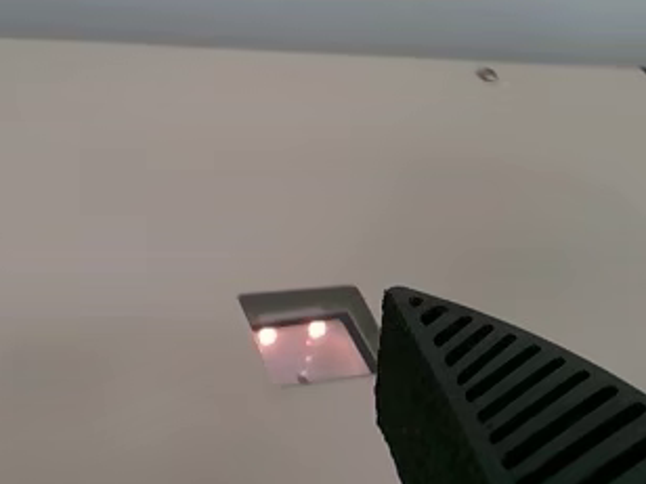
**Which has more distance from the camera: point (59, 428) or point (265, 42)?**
point (265, 42)

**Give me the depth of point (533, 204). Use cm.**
49.6

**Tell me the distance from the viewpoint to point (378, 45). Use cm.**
61.1

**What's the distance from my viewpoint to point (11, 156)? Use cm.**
38.0

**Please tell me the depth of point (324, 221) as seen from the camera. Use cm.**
42.2

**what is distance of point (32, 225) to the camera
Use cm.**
35.3

